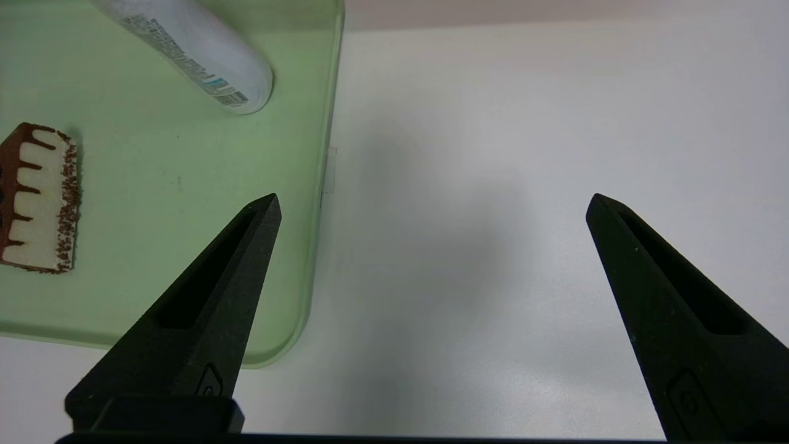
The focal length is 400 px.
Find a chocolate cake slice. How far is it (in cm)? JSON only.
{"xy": [34, 197], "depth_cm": 25.6}
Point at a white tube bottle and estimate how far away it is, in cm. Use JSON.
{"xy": [197, 49], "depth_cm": 20.9}
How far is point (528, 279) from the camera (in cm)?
22.4
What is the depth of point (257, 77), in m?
0.253
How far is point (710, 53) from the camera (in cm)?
23.1
